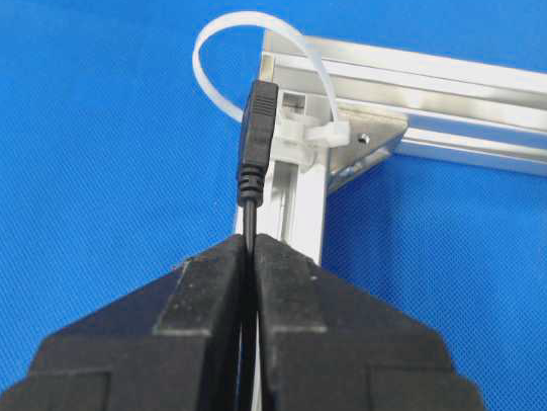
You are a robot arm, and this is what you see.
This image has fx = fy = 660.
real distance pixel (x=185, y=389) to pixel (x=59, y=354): 0.018 meters
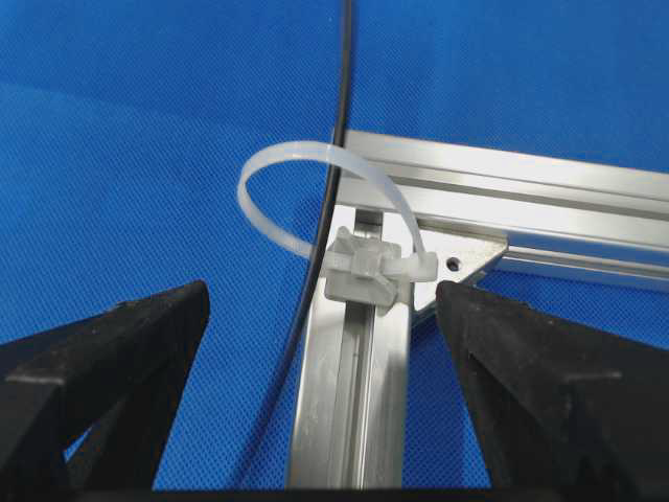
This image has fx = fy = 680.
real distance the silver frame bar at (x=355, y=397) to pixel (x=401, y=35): 0.148 meters
